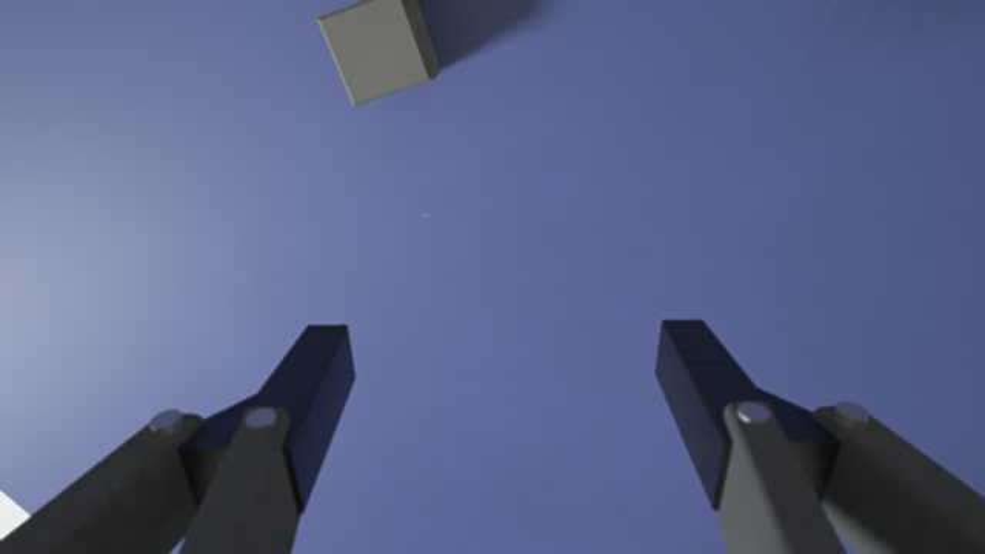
If the end effector wanted to touch the cube, how should it shift along each of its own axes?
A. 0.038 m to the left / 0.055 m down / 0.081 m forward B. 0.038 m to the right / 0.055 m up / 0.081 m forward C. 0.038 m to the right / 0.055 m down / 0.081 m forward D. 0.038 m to the left / 0.055 m up / 0.081 m forward
Answer: D.
Could you estimate how far point (967, 408) is from the fingertips of the gripper?
A. 1.068 m B. 0.527 m C. 2.164 m D. 0.260 m
Answer: D.
Tell me whether point (688, 507) is above or below the gripper axis in the wrist view, and how far.
A. 0.166 m up B. 0.166 m down
Answer: B.
What's the remaining forward stroke to point (688, 507)?
A. 0.107 m B. 0.226 m C. 0.155 m D. 0.074 m
Answer: A.
